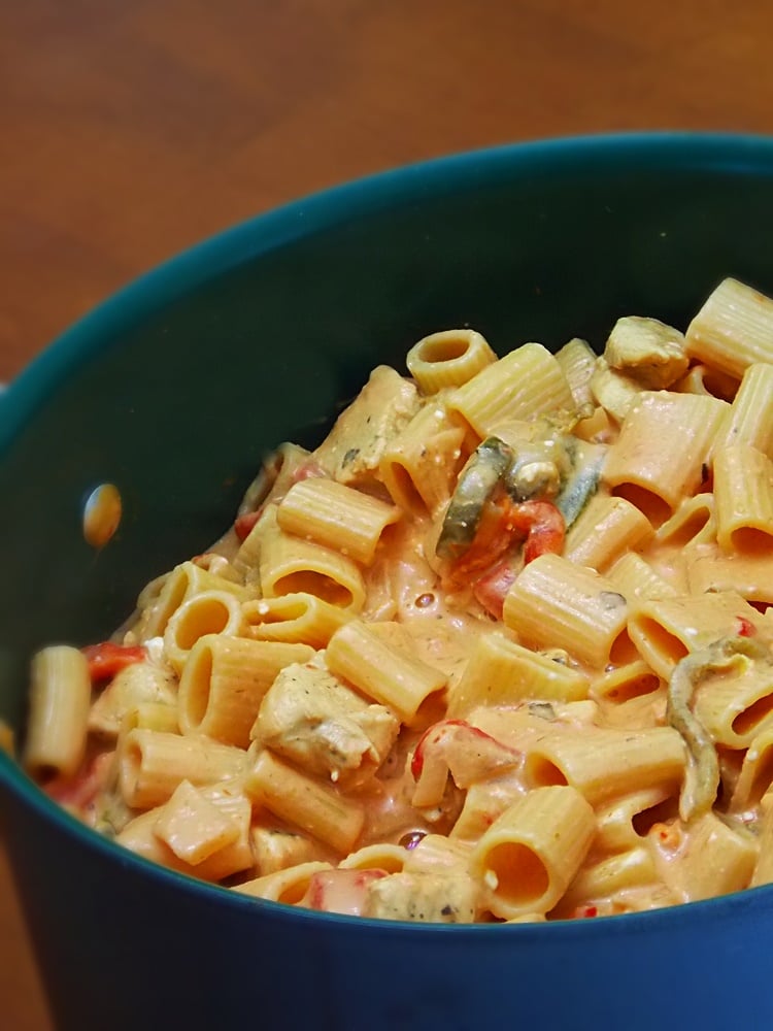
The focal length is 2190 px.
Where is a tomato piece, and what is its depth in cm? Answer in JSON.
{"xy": [80, 784], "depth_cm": 54.6}
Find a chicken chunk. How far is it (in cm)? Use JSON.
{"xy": [368, 428], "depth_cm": 59.4}
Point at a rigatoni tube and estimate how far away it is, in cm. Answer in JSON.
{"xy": [533, 851], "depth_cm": 47.1}
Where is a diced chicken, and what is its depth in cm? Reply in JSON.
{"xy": [324, 724], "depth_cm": 51.3}
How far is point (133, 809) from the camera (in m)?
0.526
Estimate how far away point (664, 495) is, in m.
0.564
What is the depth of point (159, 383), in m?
0.582
